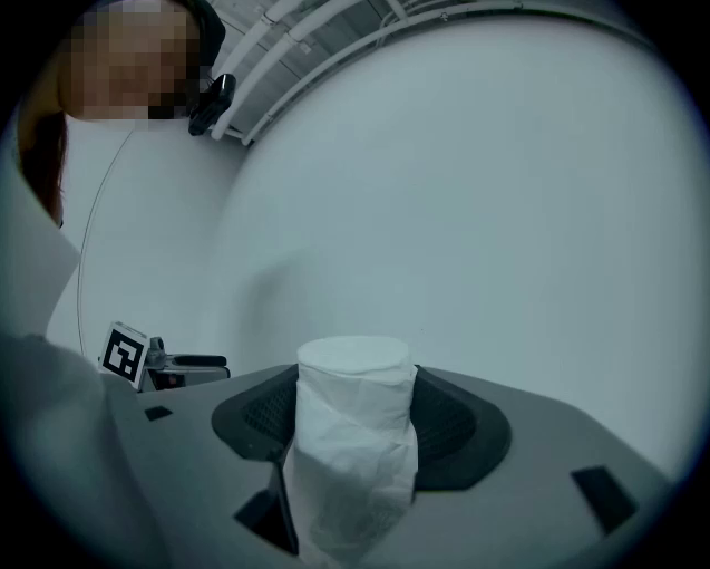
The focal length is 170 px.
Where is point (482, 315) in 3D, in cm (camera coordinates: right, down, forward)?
(11.1, 2.7, 12.6)

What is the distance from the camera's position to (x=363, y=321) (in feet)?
0.626

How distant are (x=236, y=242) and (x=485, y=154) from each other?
711 mm

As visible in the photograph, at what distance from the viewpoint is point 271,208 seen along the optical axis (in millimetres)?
409

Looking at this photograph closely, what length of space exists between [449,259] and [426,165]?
0.429ft

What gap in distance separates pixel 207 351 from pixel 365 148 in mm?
956

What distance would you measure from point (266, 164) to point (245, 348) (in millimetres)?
699

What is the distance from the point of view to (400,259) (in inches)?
7.05

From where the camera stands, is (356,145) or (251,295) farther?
(251,295)

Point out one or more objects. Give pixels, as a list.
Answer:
- toilet paper roll [353,379]

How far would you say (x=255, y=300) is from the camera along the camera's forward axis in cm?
35.7

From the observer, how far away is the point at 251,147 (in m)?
1.028

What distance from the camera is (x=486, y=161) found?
137mm

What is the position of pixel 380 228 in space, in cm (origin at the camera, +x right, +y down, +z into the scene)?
(3.2, -7.0, 20.1)

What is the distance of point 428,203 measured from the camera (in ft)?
0.561

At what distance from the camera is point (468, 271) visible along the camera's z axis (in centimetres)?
13.9

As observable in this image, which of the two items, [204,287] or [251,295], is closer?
[251,295]

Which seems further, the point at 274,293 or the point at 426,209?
the point at 274,293
